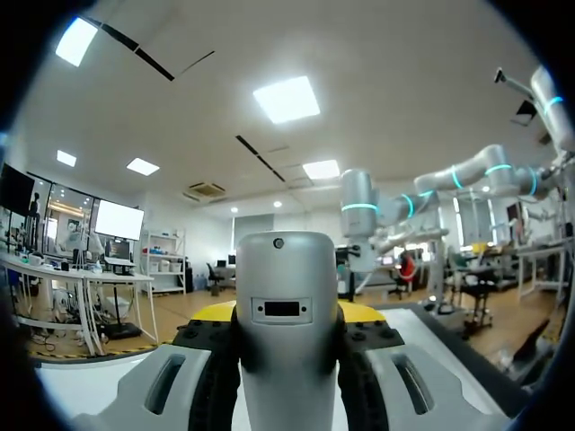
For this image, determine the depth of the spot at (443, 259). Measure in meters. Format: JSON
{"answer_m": 1.674}
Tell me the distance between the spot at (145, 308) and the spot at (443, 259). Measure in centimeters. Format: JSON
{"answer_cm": 450.5}
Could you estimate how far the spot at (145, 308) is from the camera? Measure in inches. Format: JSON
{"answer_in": 92.4}
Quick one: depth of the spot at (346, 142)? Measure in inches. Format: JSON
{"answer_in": 103.4}
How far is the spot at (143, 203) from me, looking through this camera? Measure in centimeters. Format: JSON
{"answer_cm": 378.5}
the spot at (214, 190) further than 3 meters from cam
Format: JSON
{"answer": true}
